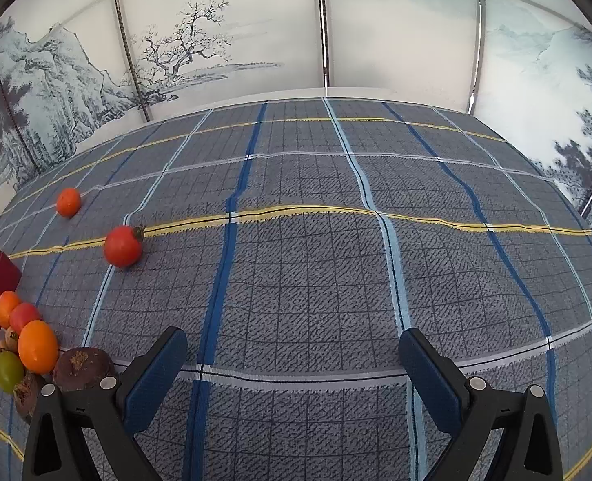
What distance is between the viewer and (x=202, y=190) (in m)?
0.219

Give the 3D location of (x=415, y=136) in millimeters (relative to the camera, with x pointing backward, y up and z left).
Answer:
(-279, 136, -155)

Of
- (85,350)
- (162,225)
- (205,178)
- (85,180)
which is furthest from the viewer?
(85,180)

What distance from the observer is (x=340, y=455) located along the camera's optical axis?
0.261 ft

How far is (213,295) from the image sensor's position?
142 mm

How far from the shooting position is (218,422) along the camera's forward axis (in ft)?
0.300

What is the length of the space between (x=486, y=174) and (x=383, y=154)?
13.1 cm

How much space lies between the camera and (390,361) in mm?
109

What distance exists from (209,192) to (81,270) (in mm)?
144

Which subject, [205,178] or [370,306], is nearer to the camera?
[370,306]

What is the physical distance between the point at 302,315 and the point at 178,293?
0.080 meters

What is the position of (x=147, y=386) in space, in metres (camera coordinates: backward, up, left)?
(-0.062, -0.048, 0.049)

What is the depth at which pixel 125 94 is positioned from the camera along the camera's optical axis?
481mm

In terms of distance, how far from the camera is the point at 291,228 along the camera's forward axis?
17.3cm

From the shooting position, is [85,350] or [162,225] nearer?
[85,350]

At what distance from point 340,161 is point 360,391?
7.95 inches

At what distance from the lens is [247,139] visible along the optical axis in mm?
289

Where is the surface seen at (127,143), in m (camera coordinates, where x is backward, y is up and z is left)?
(-0.368, 0.187, 0.312)

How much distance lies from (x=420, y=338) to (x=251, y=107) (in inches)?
16.76

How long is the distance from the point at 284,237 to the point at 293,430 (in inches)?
4.65

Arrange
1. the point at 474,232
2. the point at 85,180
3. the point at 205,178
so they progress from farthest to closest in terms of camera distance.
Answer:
the point at 85,180
the point at 205,178
the point at 474,232

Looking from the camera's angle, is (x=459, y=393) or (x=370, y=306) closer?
(x=459, y=393)

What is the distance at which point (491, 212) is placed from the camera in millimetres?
178
